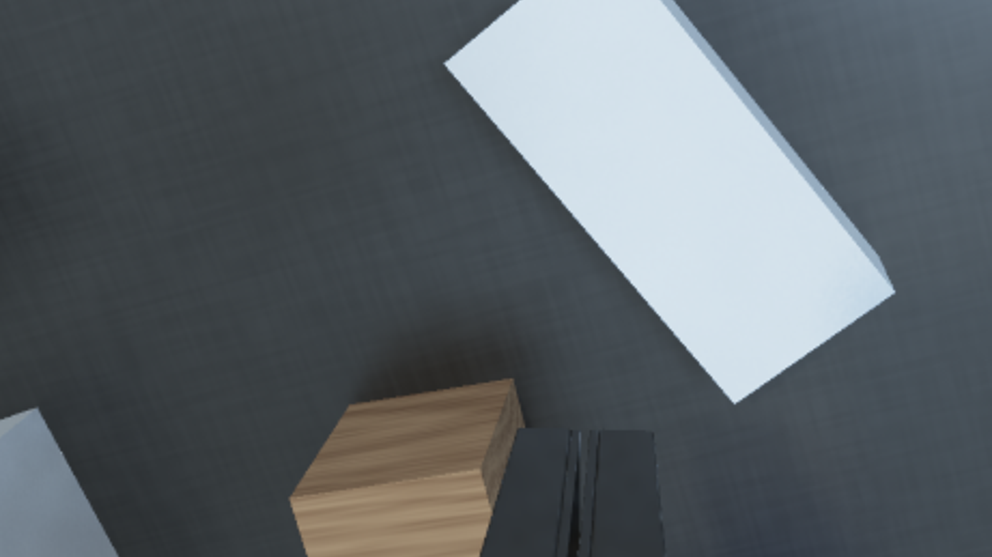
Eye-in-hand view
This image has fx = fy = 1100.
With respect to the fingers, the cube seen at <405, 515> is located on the left.
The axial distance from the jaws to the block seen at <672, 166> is 2.8 inches.
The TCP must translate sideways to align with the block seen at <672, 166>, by 0.4 inches to the right.
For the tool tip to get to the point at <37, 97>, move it 4.1 inches to the left, 0.8 inches up and 3.7 inches forward.
